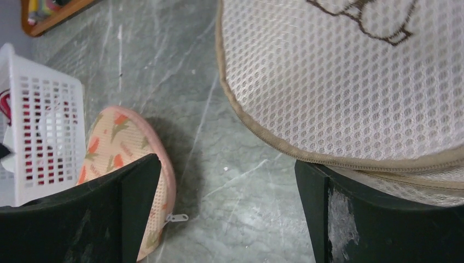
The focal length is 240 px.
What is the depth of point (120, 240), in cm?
9.8
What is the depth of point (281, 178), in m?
0.192
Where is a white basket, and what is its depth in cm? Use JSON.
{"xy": [45, 92], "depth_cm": 36.6}
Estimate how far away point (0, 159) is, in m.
0.204
